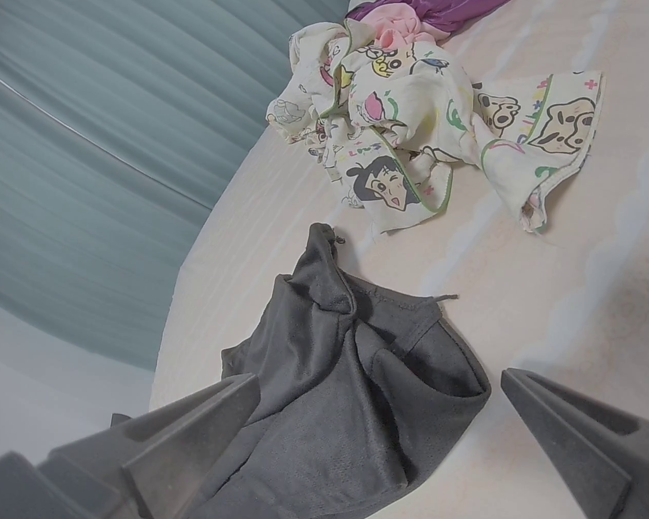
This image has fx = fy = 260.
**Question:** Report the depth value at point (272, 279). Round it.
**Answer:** Somewhere near 34 cm.

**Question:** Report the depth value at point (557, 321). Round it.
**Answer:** Somewhere near 9 cm.

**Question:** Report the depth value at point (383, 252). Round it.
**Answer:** Somewhere near 20 cm.

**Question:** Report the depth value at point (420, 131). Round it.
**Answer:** Somewhere near 16 cm.

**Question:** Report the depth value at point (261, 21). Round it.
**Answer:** Somewhere near 114 cm.

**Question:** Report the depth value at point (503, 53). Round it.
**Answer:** Somewhere near 17 cm.

